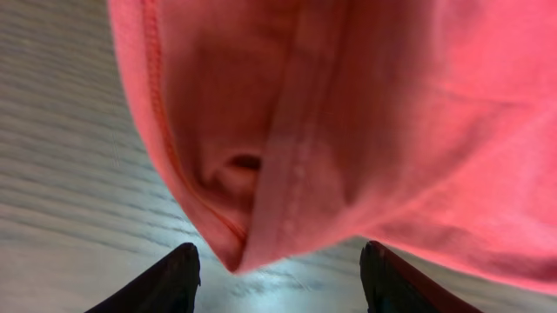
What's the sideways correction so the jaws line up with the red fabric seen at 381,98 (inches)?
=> From here, 1.7 inches right.
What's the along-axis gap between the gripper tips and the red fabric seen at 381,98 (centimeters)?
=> It's 4.6 centimeters.
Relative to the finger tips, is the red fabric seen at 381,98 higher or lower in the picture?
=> In the picture, the red fabric seen at 381,98 appears higher than the finger tips.
